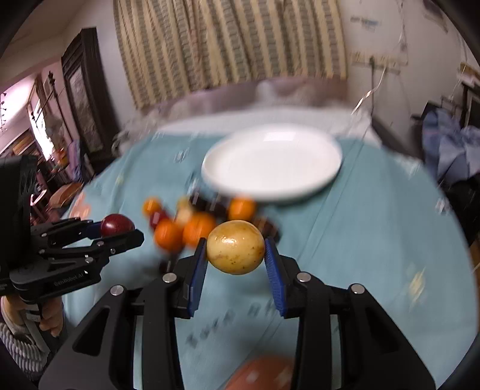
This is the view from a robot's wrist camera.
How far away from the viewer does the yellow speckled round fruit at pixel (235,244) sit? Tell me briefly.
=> Roughly 10.3 centimeters from the viewpoint.
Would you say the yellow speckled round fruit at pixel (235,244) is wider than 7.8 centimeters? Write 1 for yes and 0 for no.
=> 0
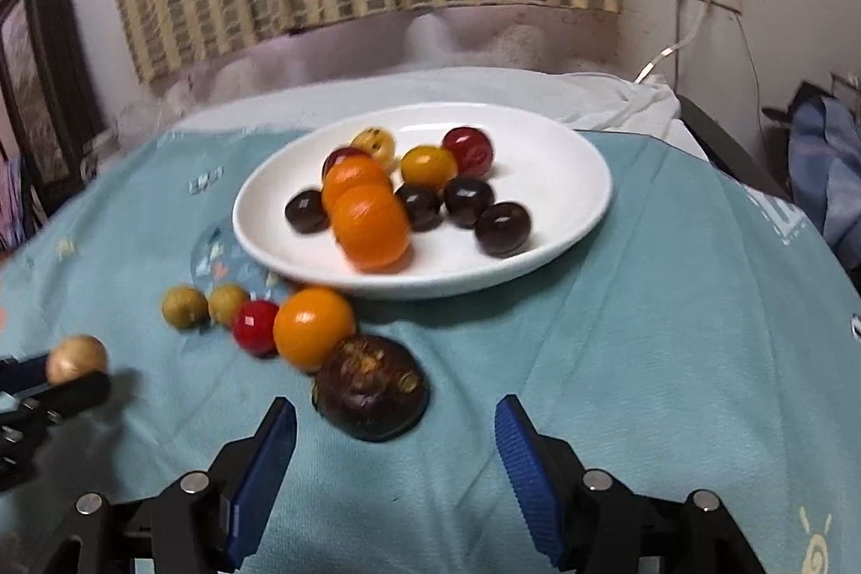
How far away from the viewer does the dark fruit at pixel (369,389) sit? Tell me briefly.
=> Roughly 14.9 centimeters from the viewpoint.
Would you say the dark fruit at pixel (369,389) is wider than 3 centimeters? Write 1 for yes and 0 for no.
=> 1
